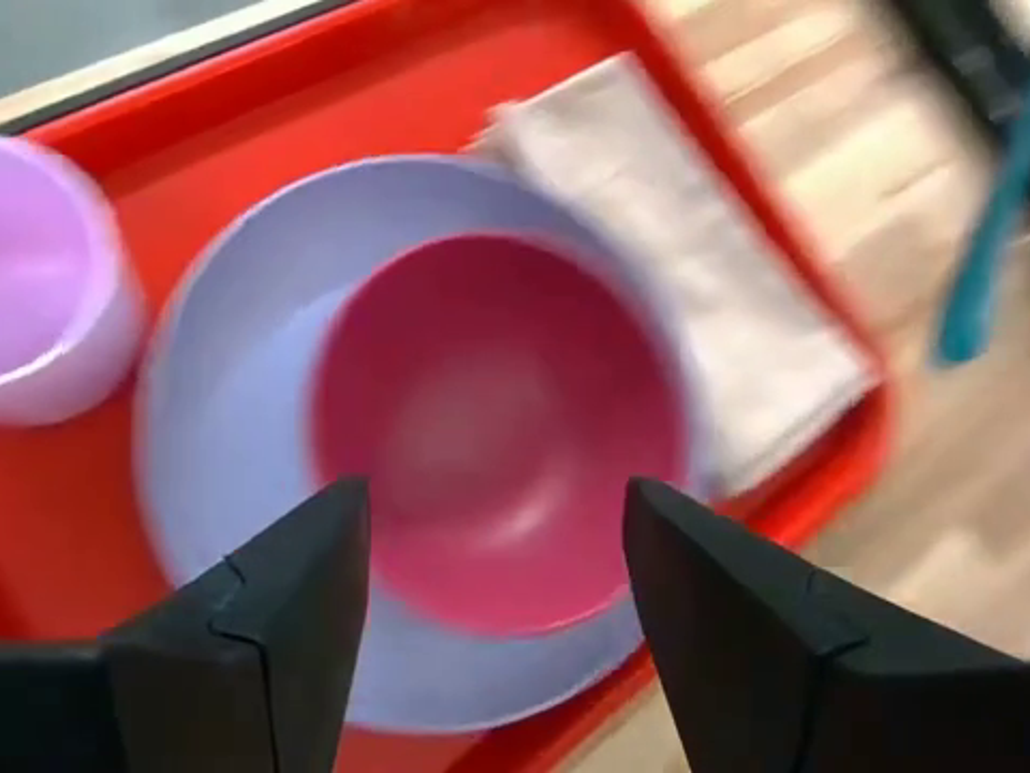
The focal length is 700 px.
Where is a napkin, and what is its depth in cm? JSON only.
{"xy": [595, 140], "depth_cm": 38.0}
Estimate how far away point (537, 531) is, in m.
0.304
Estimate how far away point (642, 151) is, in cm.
38.9
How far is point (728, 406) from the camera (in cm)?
36.8
